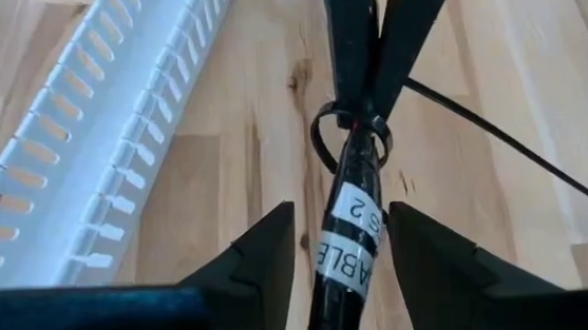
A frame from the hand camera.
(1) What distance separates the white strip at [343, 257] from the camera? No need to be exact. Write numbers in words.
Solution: seven centimetres
